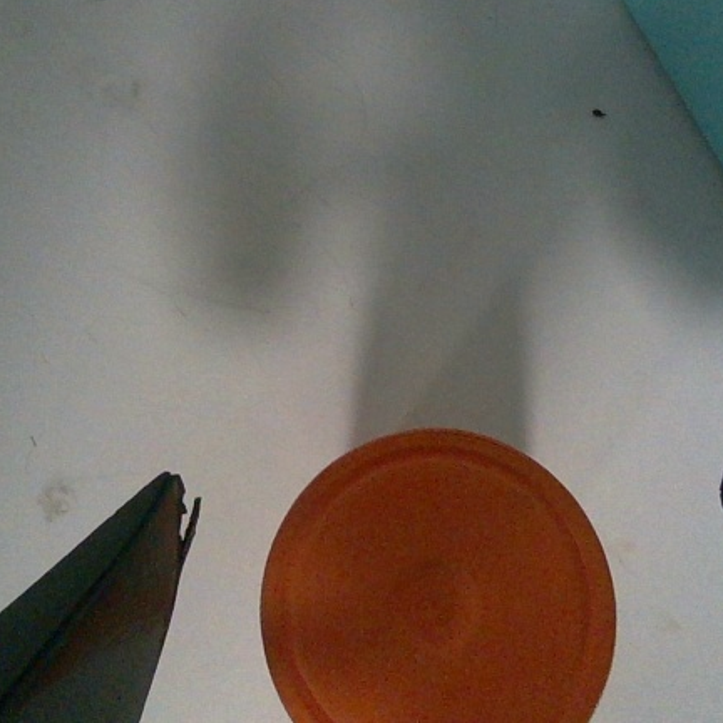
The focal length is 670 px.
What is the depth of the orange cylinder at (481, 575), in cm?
8.5
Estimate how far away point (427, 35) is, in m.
0.189
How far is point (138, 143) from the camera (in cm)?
18.7
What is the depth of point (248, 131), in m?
0.185
